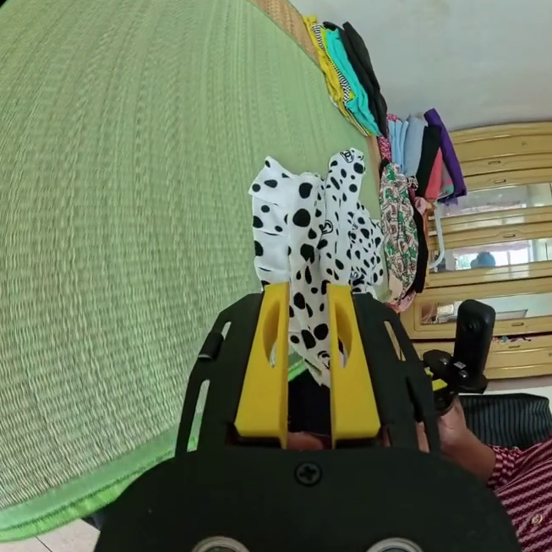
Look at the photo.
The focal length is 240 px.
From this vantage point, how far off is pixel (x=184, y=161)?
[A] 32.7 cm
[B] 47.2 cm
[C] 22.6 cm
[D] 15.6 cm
[C] 22.6 cm
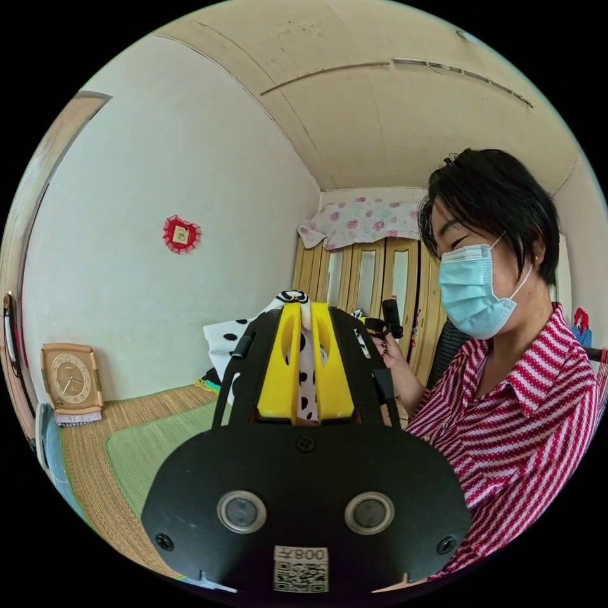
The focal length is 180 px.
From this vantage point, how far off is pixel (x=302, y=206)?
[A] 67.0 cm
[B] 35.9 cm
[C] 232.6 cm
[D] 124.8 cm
[C] 232.6 cm
